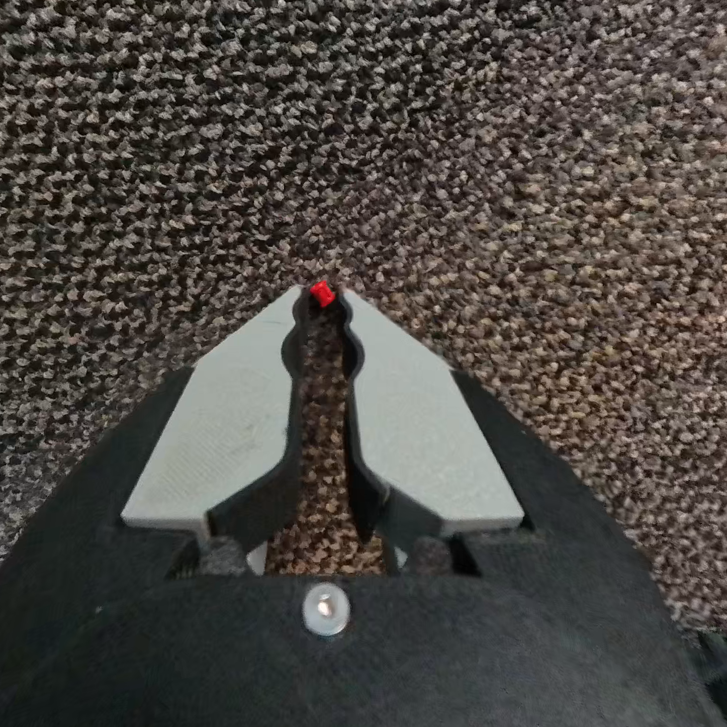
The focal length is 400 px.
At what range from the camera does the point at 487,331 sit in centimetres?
16.2

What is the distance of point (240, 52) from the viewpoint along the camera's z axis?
0.125m

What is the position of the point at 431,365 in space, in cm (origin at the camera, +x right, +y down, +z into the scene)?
(1.6, -0.1, 10.0)

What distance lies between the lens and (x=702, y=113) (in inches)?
5.75

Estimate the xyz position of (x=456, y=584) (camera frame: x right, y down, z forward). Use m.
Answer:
(0.011, 0.028, 0.057)

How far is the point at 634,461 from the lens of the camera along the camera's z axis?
0.601ft

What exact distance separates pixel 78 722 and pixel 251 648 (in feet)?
0.058

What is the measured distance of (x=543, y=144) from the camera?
0.472 feet

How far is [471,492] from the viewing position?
2.85 inches

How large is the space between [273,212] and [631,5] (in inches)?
5.40

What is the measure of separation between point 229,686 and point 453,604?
27 mm

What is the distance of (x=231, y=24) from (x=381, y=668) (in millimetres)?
172

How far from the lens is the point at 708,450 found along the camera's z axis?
0.185 metres

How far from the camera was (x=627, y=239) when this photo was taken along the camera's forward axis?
15.7 cm

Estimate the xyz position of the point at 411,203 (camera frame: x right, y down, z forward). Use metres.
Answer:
(0.017, -0.060, 0.146)

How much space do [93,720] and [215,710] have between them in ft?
0.040

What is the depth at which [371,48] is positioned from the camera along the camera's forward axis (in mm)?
129
